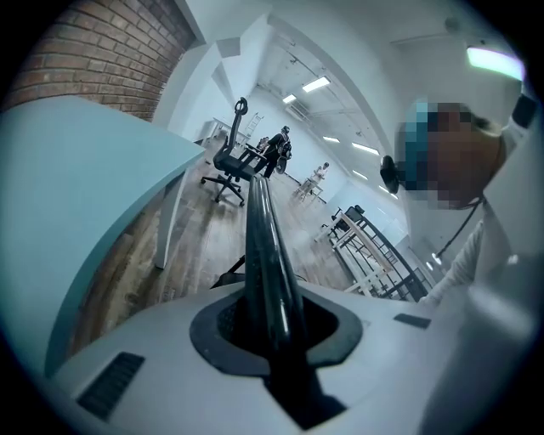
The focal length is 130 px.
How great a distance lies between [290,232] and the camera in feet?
7.047

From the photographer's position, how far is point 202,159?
87.50 inches

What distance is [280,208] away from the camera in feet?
8.901

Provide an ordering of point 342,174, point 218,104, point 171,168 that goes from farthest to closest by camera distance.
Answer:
point 342,174 → point 218,104 → point 171,168

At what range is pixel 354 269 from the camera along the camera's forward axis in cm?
233.4

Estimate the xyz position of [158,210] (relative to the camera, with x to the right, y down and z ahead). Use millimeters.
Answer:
(-967, -63, 896)

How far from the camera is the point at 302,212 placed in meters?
3.473

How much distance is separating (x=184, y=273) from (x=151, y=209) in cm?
63.1

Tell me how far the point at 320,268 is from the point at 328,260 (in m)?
0.528

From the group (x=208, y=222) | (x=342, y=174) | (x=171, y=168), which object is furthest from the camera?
(x=342, y=174)

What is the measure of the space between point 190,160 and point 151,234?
844 millimetres

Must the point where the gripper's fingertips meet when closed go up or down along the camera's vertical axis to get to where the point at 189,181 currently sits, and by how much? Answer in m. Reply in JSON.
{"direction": "up", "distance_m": 0.521}

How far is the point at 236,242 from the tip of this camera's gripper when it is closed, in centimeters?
118.8

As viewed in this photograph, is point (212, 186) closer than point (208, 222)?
No

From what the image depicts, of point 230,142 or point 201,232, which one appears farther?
point 230,142

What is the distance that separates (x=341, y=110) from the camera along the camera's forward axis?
335.0 cm

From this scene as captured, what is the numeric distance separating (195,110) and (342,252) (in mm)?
4091

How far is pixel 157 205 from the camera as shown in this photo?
0.920m

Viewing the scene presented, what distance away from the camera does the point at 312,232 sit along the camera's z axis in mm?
2795

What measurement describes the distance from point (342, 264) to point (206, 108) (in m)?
4.313

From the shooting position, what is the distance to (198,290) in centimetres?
69.1

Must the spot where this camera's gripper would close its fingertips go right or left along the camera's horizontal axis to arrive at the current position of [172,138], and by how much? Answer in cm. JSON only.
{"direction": "left", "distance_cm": 30.1}

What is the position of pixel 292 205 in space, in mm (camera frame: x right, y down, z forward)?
(587, -338, 3454)

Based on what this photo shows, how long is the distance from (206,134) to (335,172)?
17.562ft

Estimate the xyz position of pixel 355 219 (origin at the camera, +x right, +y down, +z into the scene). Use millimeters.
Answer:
(2407, 59, 3284)

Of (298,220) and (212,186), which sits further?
(298,220)

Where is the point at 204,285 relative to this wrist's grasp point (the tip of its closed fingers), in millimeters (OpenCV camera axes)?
(-452, 397, 632)
